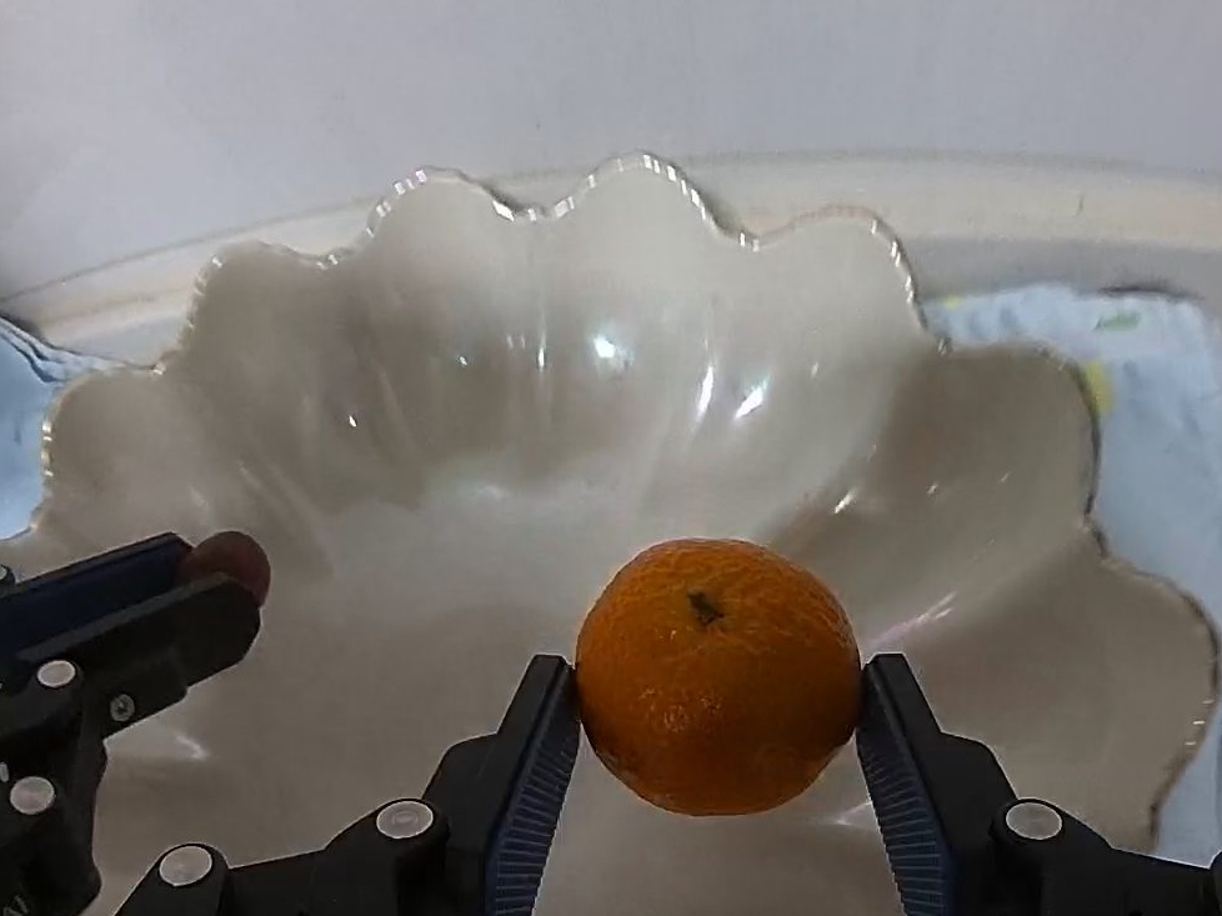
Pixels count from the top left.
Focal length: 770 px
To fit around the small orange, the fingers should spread 1.7in.
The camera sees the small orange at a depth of 4.2in.
